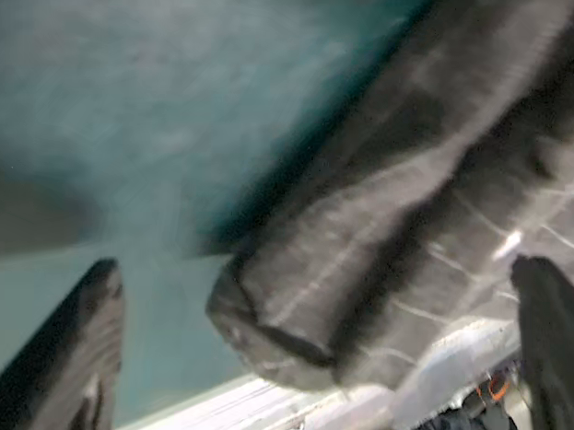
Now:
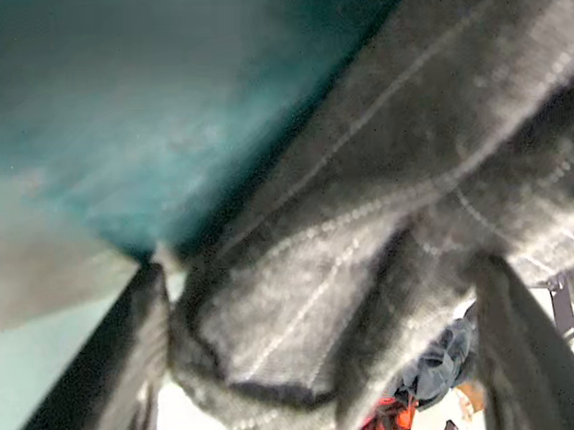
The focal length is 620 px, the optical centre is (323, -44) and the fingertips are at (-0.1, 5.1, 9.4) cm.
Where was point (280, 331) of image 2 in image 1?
[306, 285]
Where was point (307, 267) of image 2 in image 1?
[333, 228]
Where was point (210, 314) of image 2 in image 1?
[253, 265]
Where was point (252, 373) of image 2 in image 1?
[280, 320]
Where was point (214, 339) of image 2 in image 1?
[253, 287]
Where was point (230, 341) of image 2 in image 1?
[266, 288]
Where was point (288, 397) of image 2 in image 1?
[304, 351]
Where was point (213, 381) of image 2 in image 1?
[248, 323]
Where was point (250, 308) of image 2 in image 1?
[285, 259]
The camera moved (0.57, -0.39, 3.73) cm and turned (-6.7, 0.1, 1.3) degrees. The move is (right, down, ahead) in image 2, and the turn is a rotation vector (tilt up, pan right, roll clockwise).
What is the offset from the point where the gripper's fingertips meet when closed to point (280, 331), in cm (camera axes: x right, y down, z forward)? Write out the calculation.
Match in image 1: (306, 285)
Lens distortion: small
Corrected for the turn = (306, 285) rotated by (6.7, -0.1, -1.3) degrees = (312, 197)
Shift in y = 197 − 331 = -134 px
Pixels from centre = 197 − (-44) = 241 px
Depth = (focal length × move down − pixels from centre × move ahead) / shift = (620 × (-0.39) − 241 × 3.73) / (-134) = (-241.8 − 898.93) / (-134) = -1140.73 / (-134) = 8.5 cm
Right of the camera ≈ -0.6 cm
Down from the camera ≈ 4.8 cm
Offset = (right, down, depth) − fingertips = (-0.6, 4.8, 8.5) − (-0.1, 5.1, 9.4) = (-0.5, -0.3, -0.9) cm
Would closing now pinch that exact spot? yes
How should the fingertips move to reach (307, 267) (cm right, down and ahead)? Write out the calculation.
Match in image 1: (333, 228)
Lens distortion: small
Corrected for the turn = (333, 228) rotated by (6.7, -0.1, -1.3) degrees = (337, 145)
Shift in y = 145 − 267 = -122 px
Pixels from centre = 145 − (-44) = 189 px
Depth = (focal length × move down − pixels from centre × move ahead) / shift = (620 × (-0.39) − 189 × 3.73) / (-122) = (-241.8 − 704.97) / (-122) = -946.77 / (-122) = 7.8 cm
Right of the camera ≈ -0.2 cm
Down from the camera ≈ 3.6 cm
Offset = (right, down, depth) − fingertips = (-0.2, 3.6, 7.8) − (-0.1, 5.1, 9.4) = (-0.1, -1.5, -1.6) cm
Would closing now pinch that exact spot? no
